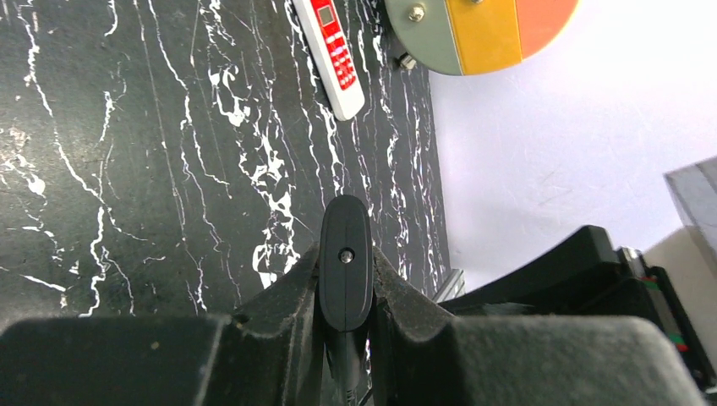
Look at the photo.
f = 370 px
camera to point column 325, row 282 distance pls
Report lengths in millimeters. 94 millimeters
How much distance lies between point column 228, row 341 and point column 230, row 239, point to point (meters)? 0.24 meters
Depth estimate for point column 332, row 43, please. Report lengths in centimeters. 37 centimeters
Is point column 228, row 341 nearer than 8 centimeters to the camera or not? yes
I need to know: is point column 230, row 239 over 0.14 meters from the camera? yes
